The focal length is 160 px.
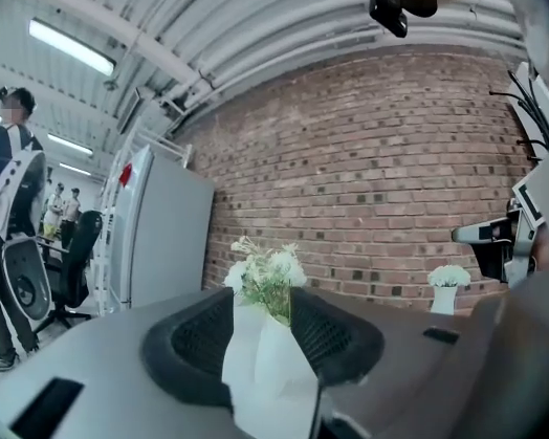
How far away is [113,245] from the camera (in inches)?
27.17

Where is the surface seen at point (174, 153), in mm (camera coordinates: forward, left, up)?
(1307, 983, 652)

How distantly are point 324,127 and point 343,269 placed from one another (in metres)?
0.793

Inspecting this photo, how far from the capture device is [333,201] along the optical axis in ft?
2.509

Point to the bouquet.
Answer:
(265, 266)

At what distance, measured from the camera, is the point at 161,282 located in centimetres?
73.5

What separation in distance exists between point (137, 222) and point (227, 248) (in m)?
0.571

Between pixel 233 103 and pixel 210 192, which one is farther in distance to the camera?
pixel 233 103

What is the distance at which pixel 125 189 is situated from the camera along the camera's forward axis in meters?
0.699

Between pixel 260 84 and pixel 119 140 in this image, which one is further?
pixel 119 140

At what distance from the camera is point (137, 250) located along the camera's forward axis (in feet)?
2.049

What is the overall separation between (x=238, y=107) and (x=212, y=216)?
1.067m

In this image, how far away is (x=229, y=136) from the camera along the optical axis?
1.234 meters

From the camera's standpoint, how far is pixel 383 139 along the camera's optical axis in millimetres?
680

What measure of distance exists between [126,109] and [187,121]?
0.909 m

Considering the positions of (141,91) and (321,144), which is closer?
(321,144)

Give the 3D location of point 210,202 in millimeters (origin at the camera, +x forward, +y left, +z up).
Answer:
(1057, 455, 117)

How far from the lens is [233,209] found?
106.4 cm
